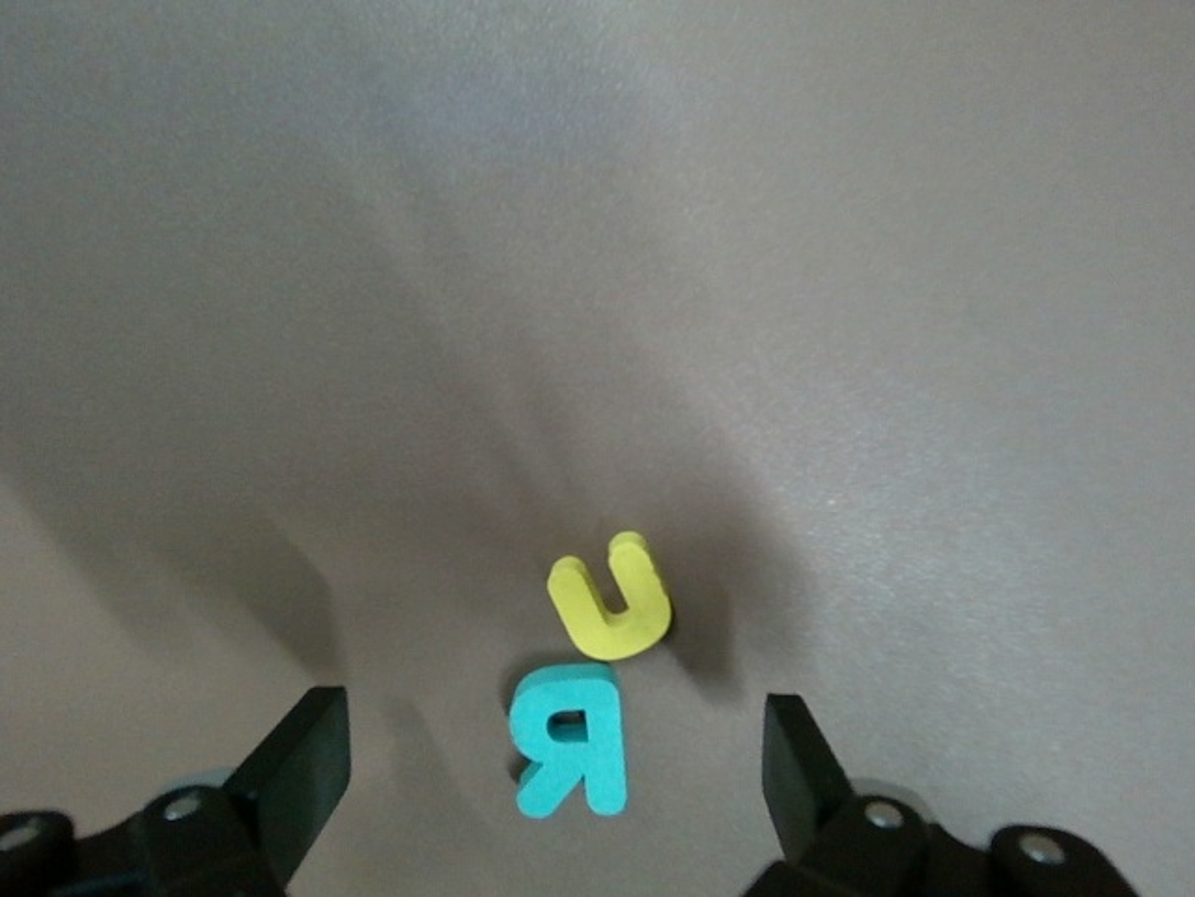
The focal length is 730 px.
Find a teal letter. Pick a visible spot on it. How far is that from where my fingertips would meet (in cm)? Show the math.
Where the fingertips would meet: pixel (557, 730), depth ~ 16.4 cm
Teal letter: pixel (564, 742), depth ~ 16.3 cm
Ahead = object depth - fingertip depth = 16.3 - 16.4 = -0.1 cm
Right of the fingertips ~ 0.2 cm
Down from the fingertips ~ 0.2 cm
Total distance = sqrt(ahead**2 + right**2 + down**2) = sqrt((-0.1)**2 + 0.2**2 + 0.2**2) = 0.3 cm
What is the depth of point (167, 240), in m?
0.152
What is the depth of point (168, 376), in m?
0.157
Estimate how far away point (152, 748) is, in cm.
17.4
